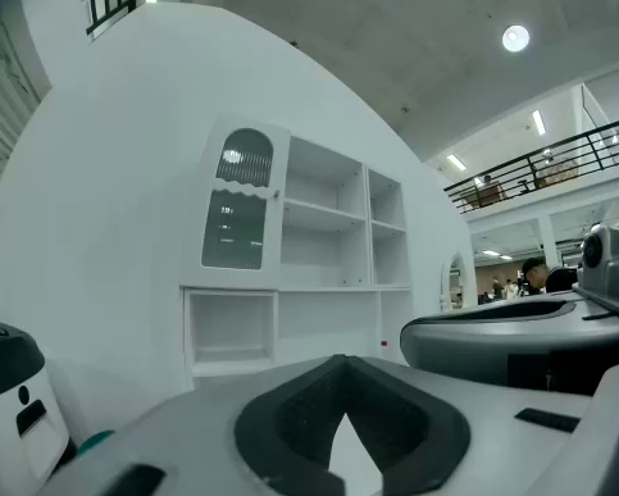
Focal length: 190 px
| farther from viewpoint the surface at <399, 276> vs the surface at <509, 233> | The surface at <509, 233> |
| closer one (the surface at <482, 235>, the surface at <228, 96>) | The surface at <228, 96> |
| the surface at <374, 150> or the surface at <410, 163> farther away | The surface at <410, 163> |
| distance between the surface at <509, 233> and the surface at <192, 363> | 18 feet |
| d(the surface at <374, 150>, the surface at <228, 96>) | 4 feet |
